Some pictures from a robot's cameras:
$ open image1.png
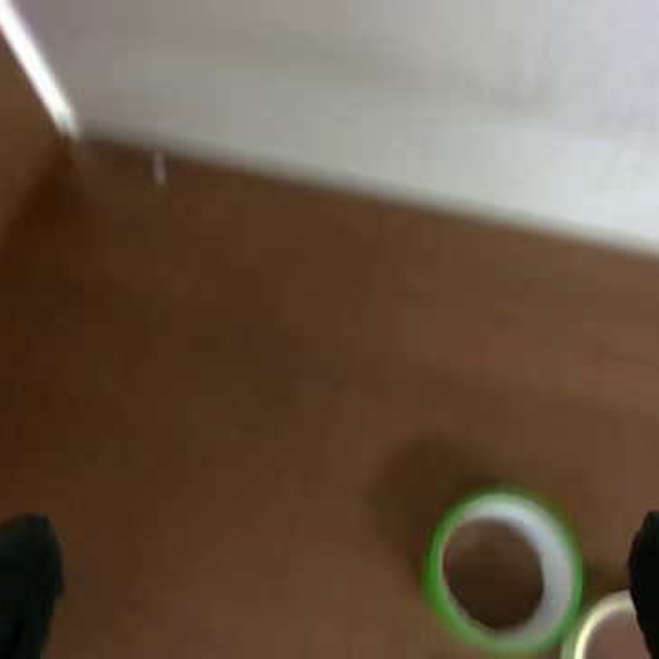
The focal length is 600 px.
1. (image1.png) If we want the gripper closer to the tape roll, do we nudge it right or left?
right
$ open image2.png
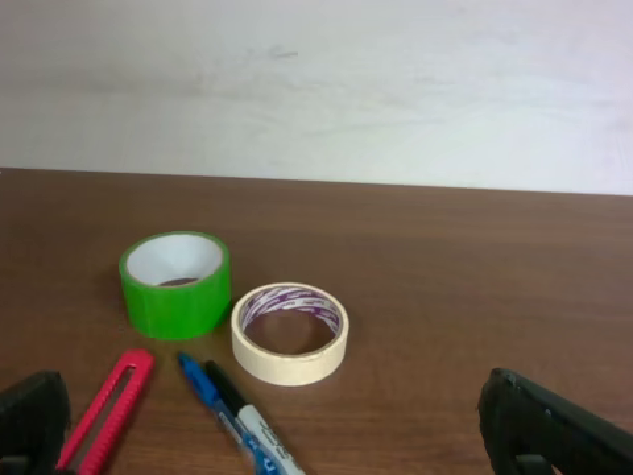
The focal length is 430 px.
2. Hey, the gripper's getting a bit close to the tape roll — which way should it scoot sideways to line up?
left
